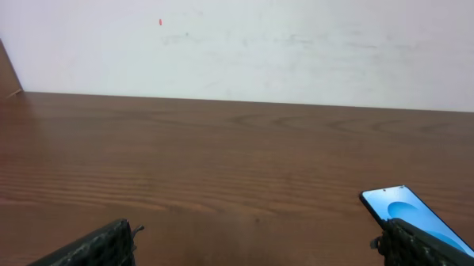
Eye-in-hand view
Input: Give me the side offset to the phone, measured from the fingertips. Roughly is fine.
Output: 7 in right
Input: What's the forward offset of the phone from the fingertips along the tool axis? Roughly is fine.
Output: 8 in
